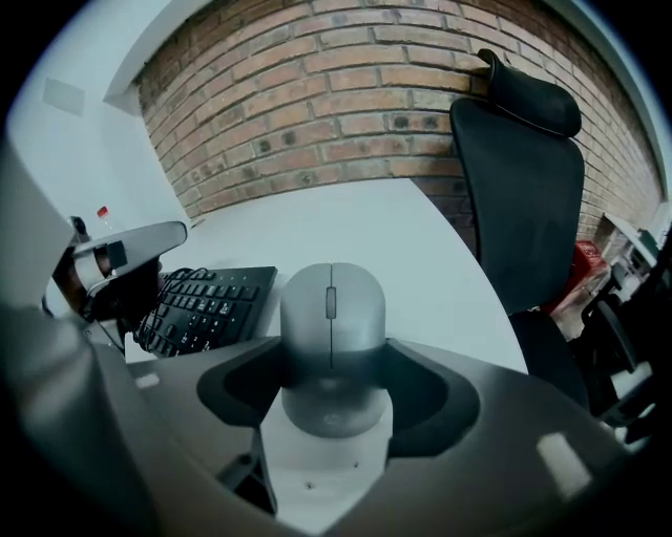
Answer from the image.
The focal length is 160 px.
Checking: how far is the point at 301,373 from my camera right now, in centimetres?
Close to 7.3 centimetres.
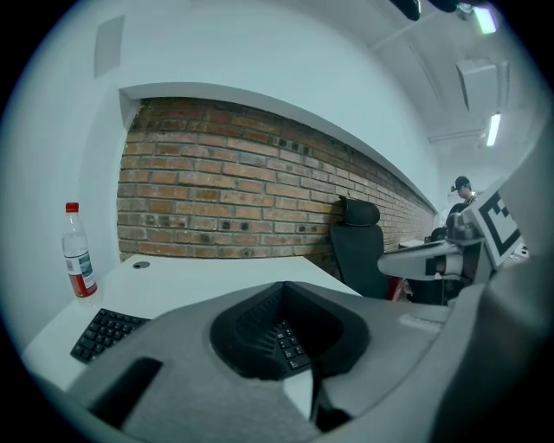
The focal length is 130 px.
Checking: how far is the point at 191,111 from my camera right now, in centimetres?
Close to 40.2 centimetres.
